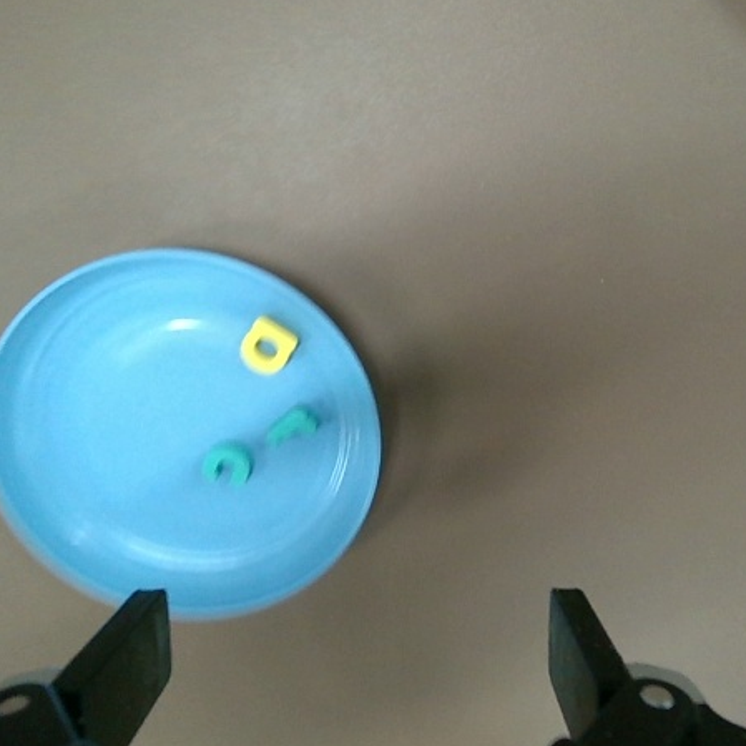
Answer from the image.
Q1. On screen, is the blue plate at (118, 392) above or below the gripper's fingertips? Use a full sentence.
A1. The blue plate at (118, 392) appears above the gripper's fingertips in the shot.

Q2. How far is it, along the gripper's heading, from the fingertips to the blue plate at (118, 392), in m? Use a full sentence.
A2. The forward distance from the fingertips along the approach axis to the blue plate at (118, 392) is 0.169 meters.

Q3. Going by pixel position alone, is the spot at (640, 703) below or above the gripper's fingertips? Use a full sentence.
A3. The spot at (640, 703) appears below the gripper's fingertips in the picture.

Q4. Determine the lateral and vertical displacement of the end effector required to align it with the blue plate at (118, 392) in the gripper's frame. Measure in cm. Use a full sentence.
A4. To line the gripper up with the blue plate at (118, 392) in its own frame, it should move 13.6 centimeters to the left and 3.0 centimeters up.

